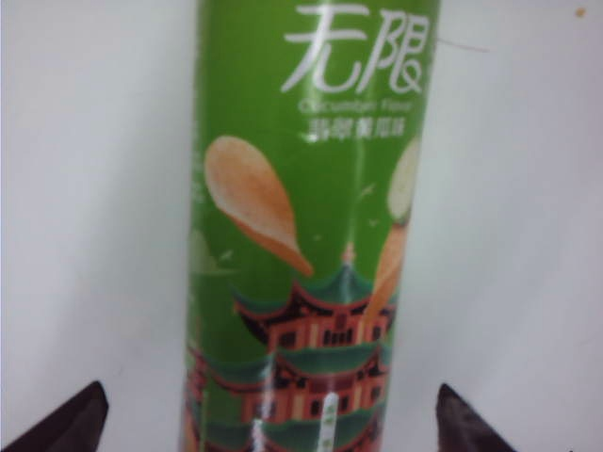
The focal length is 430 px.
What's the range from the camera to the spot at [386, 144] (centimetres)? The depth is 9.7cm.
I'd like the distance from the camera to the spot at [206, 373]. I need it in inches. Approximately 4.4in.
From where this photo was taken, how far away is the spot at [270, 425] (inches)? Roughly 4.1in.
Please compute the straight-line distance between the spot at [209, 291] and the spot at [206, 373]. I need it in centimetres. roughly 2.2cm
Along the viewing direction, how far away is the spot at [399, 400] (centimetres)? Around 17.6cm.
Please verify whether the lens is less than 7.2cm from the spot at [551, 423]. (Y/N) N
